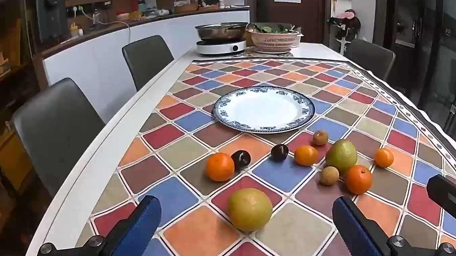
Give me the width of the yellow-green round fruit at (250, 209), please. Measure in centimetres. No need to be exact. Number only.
5
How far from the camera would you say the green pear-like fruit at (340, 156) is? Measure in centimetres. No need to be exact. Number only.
27
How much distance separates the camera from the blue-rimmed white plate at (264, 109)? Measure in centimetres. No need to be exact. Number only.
45
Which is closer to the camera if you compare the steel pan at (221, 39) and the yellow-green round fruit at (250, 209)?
yellow-green round fruit
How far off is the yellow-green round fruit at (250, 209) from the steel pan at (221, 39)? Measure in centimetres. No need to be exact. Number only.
88
